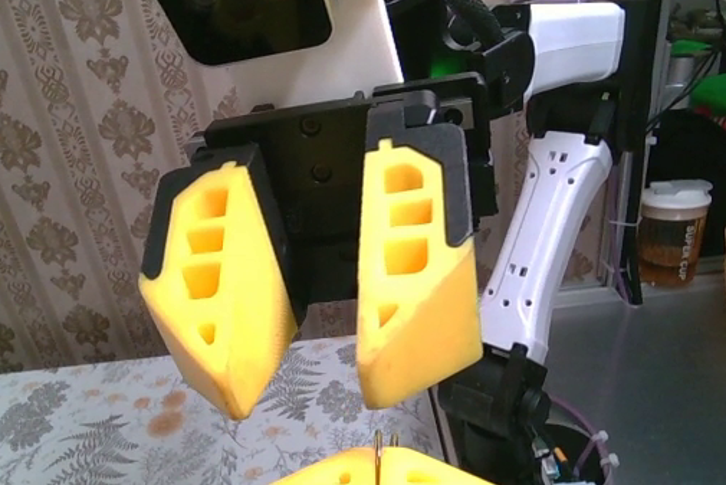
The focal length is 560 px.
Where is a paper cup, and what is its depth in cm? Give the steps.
Pixel: (674, 230)
Edges: (667, 285), (678, 180)
Size in the image = sqrt((678 - 667)^2 + (285 - 180)^2) = 106 px
Real size ≈ 14.4 cm
Distance = focal length * real size / size in the image = 560 * 14.4 / 106 = 76.1 cm
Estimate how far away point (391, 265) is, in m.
0.127
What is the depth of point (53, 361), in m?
0.840
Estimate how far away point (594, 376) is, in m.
0.646
